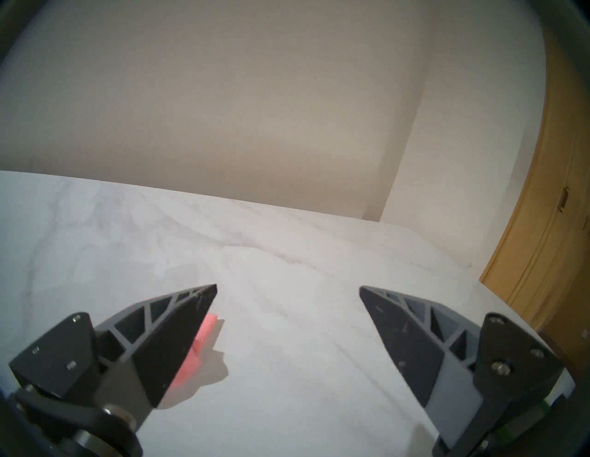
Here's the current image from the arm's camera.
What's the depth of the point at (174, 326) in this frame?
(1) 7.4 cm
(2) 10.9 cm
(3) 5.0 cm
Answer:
1
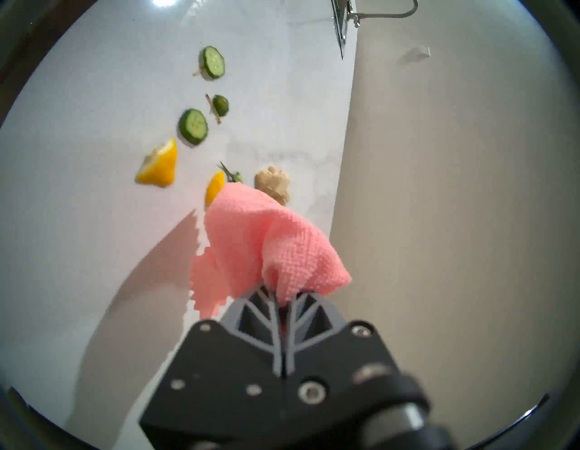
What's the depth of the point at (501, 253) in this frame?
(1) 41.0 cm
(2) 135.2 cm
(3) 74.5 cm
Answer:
3
